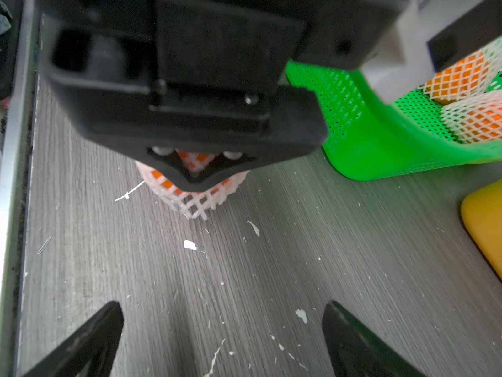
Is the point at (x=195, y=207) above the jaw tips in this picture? Yes.
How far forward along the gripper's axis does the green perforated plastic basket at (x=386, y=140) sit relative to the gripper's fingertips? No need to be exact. 106 mm forward.
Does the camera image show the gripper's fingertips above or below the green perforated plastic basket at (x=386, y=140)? In the camera image, the gripper's fingertips are below the green perforated plastic basket at (x=386, y=140).
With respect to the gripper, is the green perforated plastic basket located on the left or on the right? Looks like right.
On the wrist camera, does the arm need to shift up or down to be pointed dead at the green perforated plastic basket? Direction: up.
